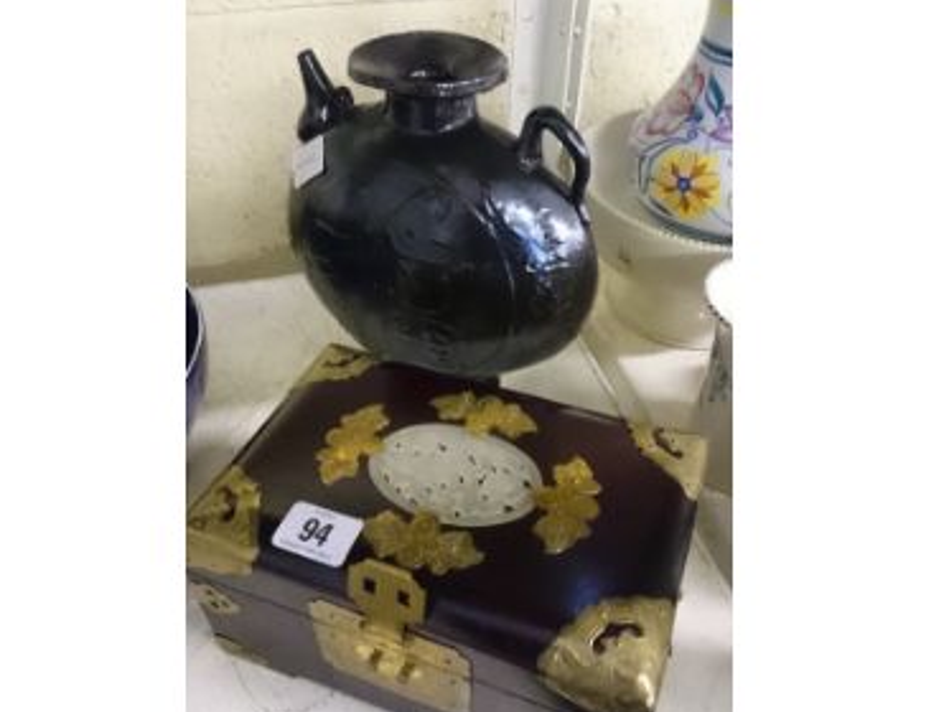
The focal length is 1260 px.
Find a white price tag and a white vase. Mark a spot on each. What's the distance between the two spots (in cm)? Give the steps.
White price tag: pixel (316, 532), depth ≈ 62.7 cm
White vase: pixel (693, 136), depth ≈ 79.5 cm
Gap across the image ≈ 31.9 cm
Depth gap = 79.5 - 62.7 = 16.8 cm
Total distance = sqrt(gap across the image^2 + depth gap^2) = sqrt(31.9^2 + 16.8^2) = 36.1 cm
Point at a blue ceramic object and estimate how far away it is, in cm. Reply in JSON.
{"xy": [197, 357], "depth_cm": 71.8}
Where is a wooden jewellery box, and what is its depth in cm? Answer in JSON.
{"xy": [459, 560], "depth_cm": 61.0}
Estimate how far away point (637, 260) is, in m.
0.830
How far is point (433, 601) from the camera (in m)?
0.599
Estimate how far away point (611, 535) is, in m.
0.625
